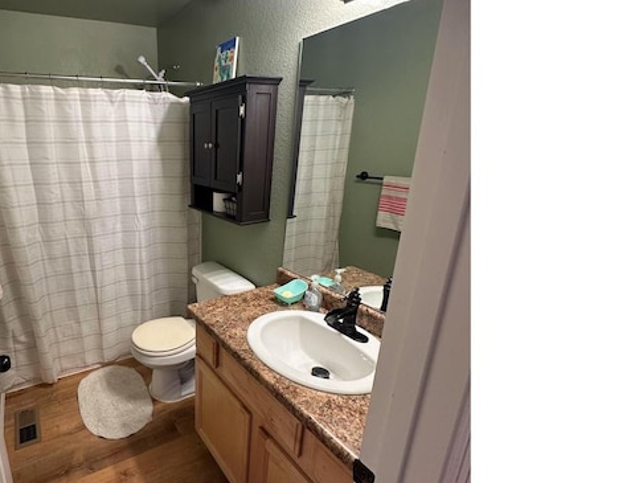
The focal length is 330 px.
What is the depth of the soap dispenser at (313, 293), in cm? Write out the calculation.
Edge pixels: (316, 274), (311, 311)
True size ~ 15.5 cm
Size in pixels = sqrt((316 - 311)**2 + (311 - 274)**2) = 37 px
Distance from the camera = focal length * true size / size in pixels = 330 * 15.5 / 37 = 138.2 cm
